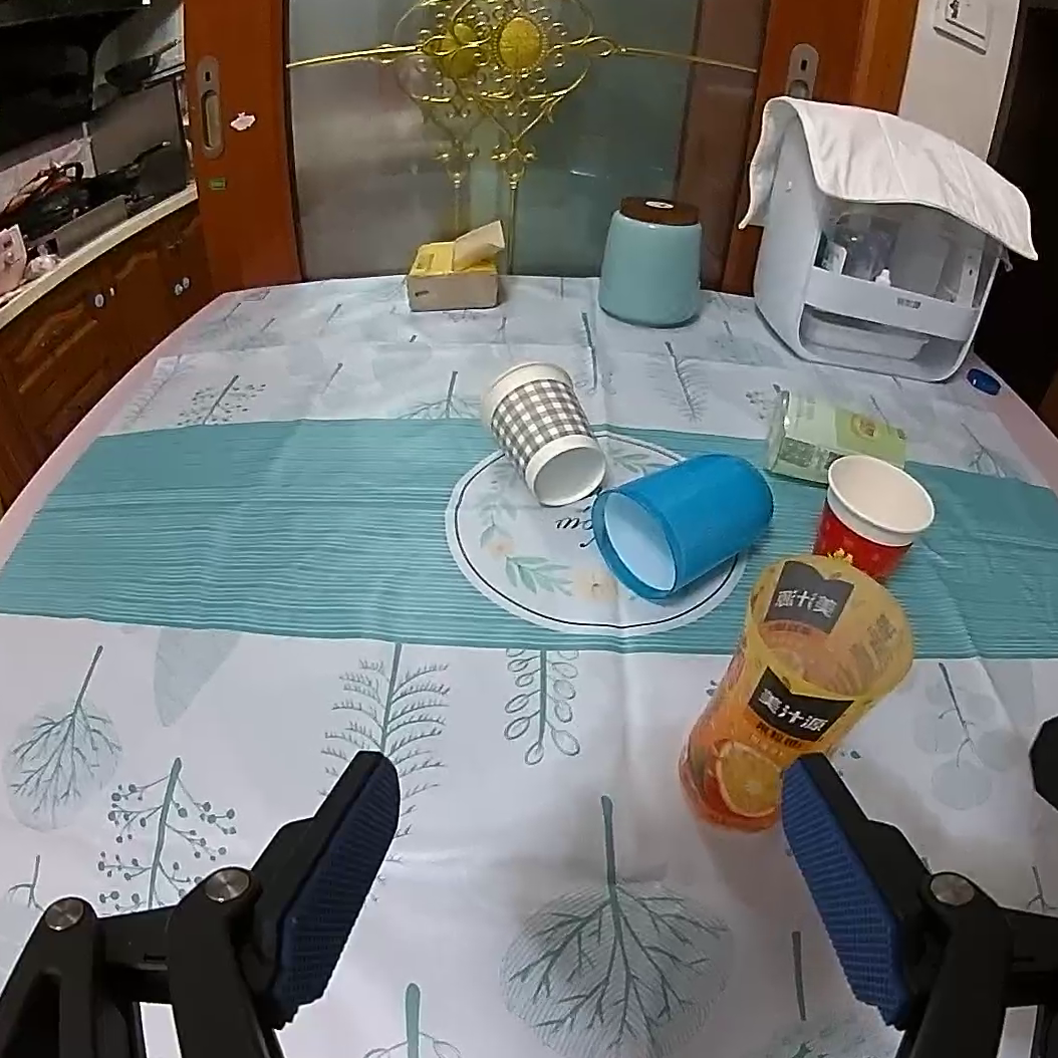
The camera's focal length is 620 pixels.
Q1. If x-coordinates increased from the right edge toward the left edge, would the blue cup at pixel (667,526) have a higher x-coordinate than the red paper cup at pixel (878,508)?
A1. yes

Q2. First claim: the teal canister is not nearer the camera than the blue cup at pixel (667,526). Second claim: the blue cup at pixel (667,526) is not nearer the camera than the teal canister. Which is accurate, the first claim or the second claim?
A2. the first claim

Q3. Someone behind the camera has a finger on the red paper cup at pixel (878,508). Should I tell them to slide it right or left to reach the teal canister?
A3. left

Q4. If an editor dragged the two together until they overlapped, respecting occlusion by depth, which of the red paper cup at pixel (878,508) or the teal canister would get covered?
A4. the teal canister

